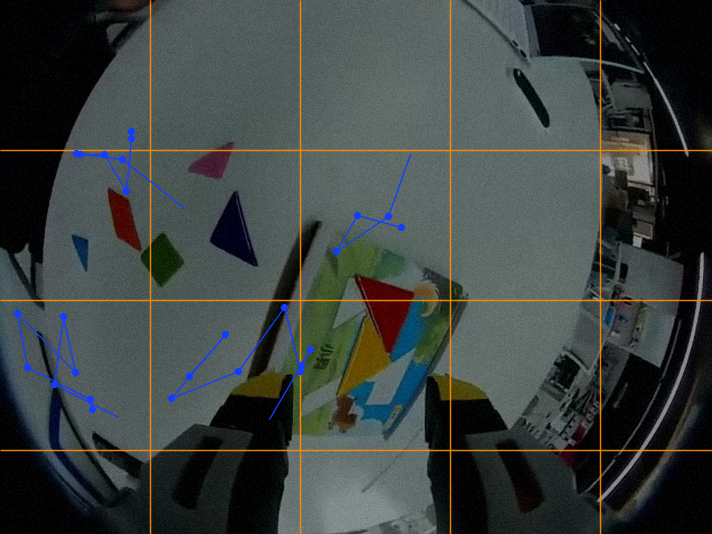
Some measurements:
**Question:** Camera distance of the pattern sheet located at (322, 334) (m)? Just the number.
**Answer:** 0.176

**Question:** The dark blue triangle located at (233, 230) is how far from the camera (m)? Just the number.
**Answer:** 0.155

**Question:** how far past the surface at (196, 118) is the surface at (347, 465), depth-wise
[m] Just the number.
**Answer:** 0.151

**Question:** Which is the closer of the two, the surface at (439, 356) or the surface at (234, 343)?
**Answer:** surface at (234, 343)

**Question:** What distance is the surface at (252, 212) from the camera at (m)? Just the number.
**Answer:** 0.158

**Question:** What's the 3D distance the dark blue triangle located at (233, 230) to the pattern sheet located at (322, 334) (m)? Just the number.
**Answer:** 0.104

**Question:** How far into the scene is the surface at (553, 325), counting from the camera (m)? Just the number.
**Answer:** 0.445

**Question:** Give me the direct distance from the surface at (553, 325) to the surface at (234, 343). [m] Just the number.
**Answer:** 0.685

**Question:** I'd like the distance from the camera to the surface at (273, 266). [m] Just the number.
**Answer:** 0.172

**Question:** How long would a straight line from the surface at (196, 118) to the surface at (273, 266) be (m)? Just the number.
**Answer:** 0.135

